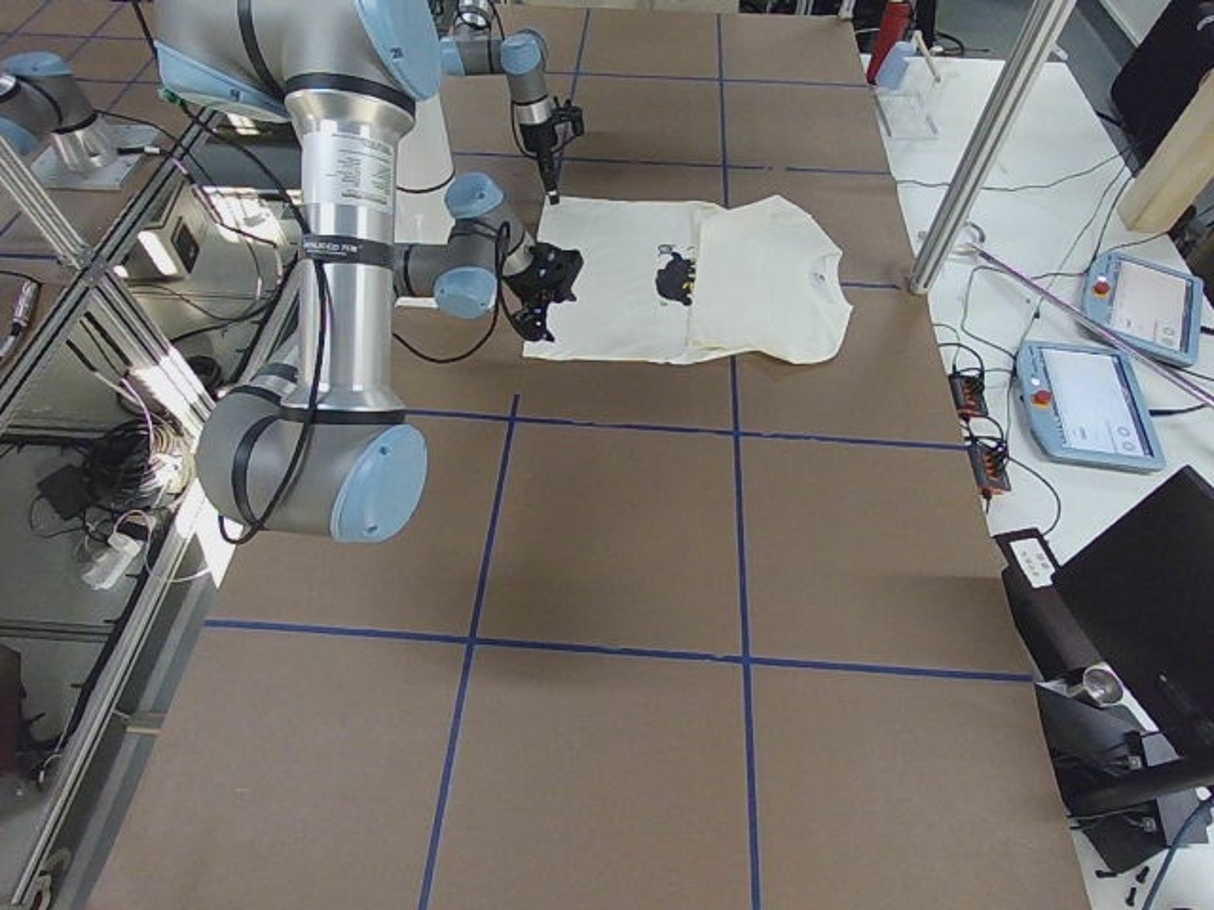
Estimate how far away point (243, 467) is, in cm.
65.5
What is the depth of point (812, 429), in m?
1.242
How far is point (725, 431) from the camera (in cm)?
124.1
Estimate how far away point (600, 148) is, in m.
1.737
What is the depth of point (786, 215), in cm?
157.9
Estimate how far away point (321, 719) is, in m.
0.957
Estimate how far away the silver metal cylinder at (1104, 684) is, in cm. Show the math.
Real span ~ 6.5 cm
Endpoints: (1087, 668), (1120, 700)
Span in pixels = sqrt((1120 - 1087)**2 + (700 - 668)**2) = 46 px
Focal length ~ 700 px
Depth = focal length * real span / span in pixels = 700 * 6.5 / 46 = 98.9 cm
